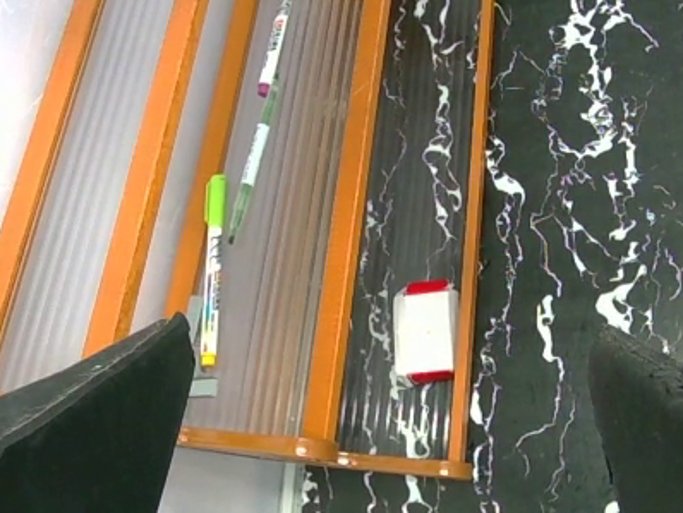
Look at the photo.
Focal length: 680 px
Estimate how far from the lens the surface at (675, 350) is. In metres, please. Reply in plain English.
The camera sees the surface at (675, 350) at a depth of 0.466m.

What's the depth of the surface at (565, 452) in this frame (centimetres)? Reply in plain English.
The range from the camera to the surface at (565, 452) is 48.0cm.

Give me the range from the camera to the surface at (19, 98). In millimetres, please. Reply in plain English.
Along the camera's viewing axis, the surface at (19, 98) is 400mm out.

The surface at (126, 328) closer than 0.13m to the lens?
no

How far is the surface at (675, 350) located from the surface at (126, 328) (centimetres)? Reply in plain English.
The segment joining the surface at (675, 350) and the surface at (126, 328) has a length of 37.1cm.

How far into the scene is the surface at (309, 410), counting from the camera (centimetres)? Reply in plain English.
The z-distance from the camera to the surface at (309, 410) is 40.3cm.

